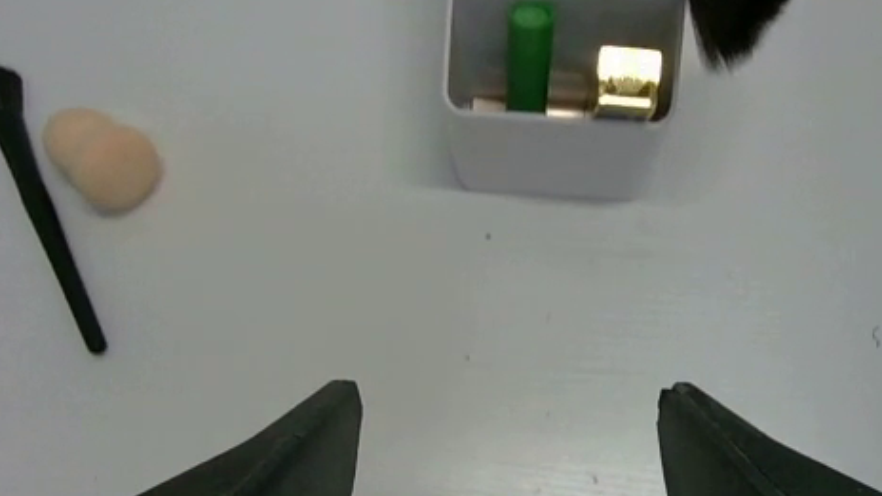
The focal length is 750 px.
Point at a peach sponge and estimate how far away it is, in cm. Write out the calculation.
Position in the image: (101, 158)
Opposite edges: (59, 111), (146, 198)
Span in the image = sqrt((146 - 59)^2 + (198 - 111)^2) = 123 px
True span ≈ 5.6 cm
Depth = focal length * true span / span in the image = 750 * 5.6 / 123 = 34.1 cm
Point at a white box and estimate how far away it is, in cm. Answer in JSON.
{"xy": [556, 151], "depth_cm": 32.2}
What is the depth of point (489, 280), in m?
0.351
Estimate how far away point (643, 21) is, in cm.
30.7
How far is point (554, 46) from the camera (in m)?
0.323
